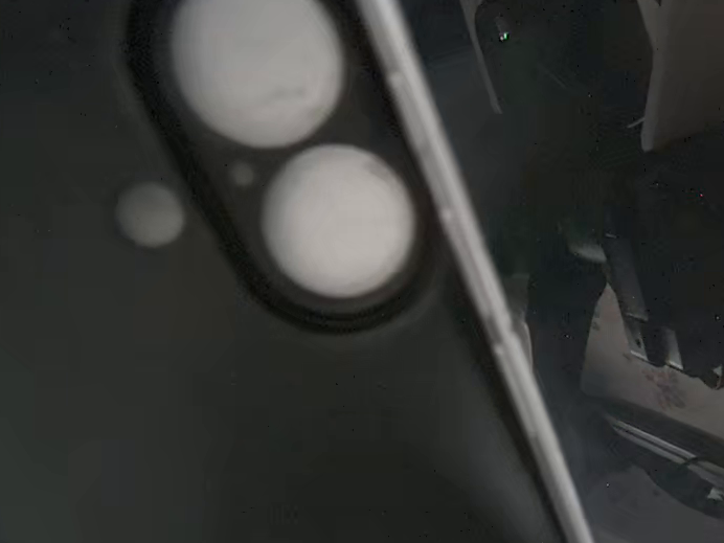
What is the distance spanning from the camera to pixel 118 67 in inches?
3.17

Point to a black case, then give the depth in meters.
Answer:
[54,411], 0.088 meters

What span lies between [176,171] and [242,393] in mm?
24

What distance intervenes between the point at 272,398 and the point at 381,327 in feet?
0.05

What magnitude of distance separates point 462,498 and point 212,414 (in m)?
0.03

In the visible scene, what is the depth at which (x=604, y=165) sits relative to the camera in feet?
0.26

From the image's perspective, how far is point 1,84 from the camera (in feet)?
0.27

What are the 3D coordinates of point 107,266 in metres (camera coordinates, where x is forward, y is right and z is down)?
(0.085, -0.025, 0.000)

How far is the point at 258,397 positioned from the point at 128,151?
0.03m

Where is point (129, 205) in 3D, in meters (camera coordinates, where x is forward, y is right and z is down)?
(0.084, -0.023, -0.006)

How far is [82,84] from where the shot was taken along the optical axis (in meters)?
0.08

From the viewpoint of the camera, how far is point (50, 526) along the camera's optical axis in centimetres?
9.1

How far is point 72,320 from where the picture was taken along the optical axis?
0.09 m

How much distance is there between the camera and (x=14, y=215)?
0.274 feet

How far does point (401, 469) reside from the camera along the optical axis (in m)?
0.09
